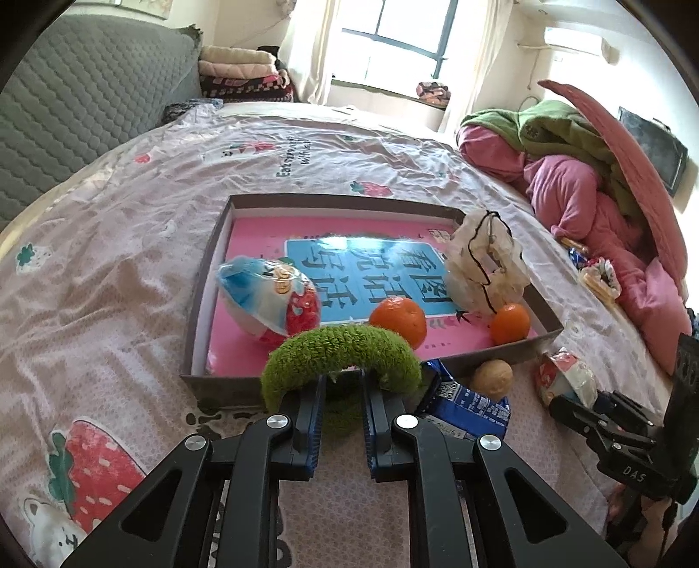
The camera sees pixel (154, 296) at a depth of 18.2 centimetres.
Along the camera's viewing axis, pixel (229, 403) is 13.5 centimetres out.
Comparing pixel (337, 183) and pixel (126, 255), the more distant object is pixel (337, 183).
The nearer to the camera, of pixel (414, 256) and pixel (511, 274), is pixel (511, 274).
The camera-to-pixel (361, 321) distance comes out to 20.2 centimetres.
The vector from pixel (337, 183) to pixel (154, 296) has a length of 31.4 centimetres.
